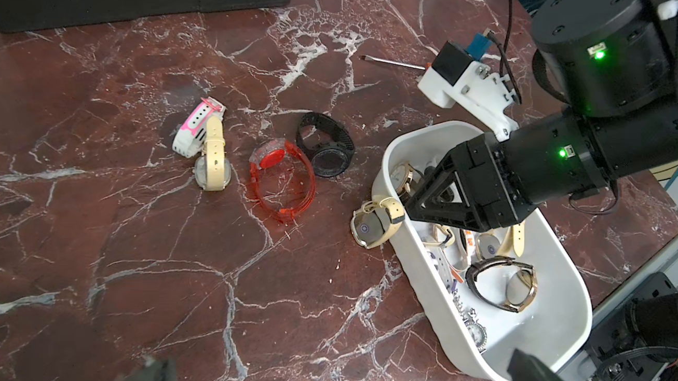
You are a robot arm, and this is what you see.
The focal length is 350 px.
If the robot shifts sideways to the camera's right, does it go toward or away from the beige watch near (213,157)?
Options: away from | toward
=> away from
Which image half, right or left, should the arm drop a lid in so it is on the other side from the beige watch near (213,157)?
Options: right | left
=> right
